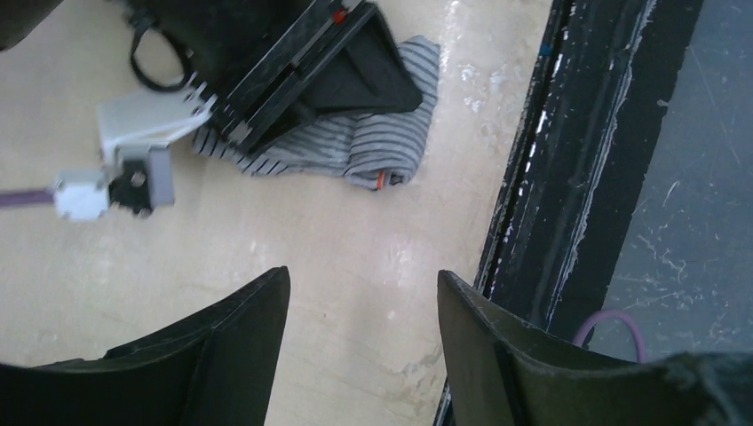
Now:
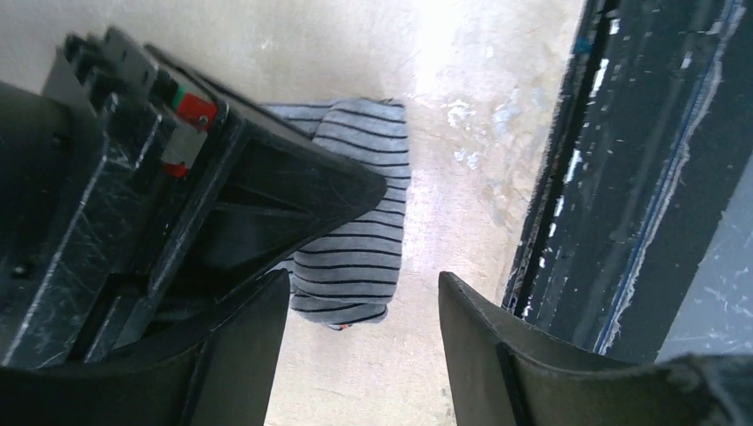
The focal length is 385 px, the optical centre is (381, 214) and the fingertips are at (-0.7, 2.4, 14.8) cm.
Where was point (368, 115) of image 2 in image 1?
[421, 46]
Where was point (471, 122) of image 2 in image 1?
[476, 80]
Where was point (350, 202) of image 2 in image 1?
[400, 98]
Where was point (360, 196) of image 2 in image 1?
[407, 96]
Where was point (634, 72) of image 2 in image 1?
[579, 65]
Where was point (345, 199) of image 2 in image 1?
[398, 94]
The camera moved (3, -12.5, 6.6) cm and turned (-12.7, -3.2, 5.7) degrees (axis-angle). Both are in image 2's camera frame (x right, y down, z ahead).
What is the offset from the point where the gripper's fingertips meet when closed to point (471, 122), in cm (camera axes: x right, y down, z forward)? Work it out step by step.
Match in image 1: (476, 80)
Lens distortion: small
Corrected for the turn = (476, 80) rotated by (12.7, 3.2, -5.7) degrees = (491, -40)
Parallax in y = -40 - 122 = -162 px
Pixels from centre = -40 - 214 = -254 px
Depth = (focal length * move down - pixels from centre * move ahead) / parallax = (385 * (-12.5) - (-254) * 6.6) / (-162) = (-4812.5 - (-1676.4)) / (-162) = -3136.1 / (-162) = 19.4 cm
Right of the camera = (x - centre x) * depth / focal length = (471 - 381) * 19.4 / 385 = 4.5 cm
Down from the camera = (y - centre y) * depth / focal length = (122 - 214) * 19.4 / 385 = -4.6 cm
Offset = (right, down, depth) - fingertips = (4.5, -4.6, 19.4) - (-0.7, 2.4, 14.8) = (5.2, -7.0, 4.6) cm
Would the fingertips close on that exact spot? no
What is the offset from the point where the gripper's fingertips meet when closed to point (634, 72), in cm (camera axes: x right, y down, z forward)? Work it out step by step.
Match in image 1: (579, 65)
Lens distortion: small
Corrected for the turn = (579, 65) rotated by (12.7, 3.2, -5.7) degrees = (612, -76)
Parallax in y = -76 - 72 = -148 px
Pixels from centre = -76 - 214 = -290 px
Depth = (focal length * move down - pixels from centre * move ahead) / parallax = (385 * (-12.5) - (-290) * 6.6) / (-148) = (-4812.5 - (-1914)) / (-148) = -2898.5 / (-148) = 19.6 cm
Right of the camera: about 13.1 cm
Down from the camera: about -7.4 cm
Offset = (right, down, depth) - fingertips = (13.1, -7.4, 19.6) - (-0.7, 2.4, 14.8) = (13.8, -9.8, 4.8) cm
Would the fingertips close on that exact spot? no
